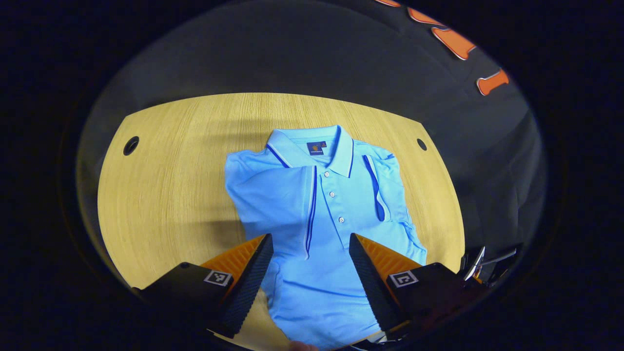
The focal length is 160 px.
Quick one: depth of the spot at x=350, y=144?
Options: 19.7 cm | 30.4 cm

30.4 cm

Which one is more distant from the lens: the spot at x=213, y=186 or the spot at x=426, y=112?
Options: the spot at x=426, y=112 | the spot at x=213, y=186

the spot at x=426, y=112

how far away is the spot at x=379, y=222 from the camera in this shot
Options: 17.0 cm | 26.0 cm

26.0 cm

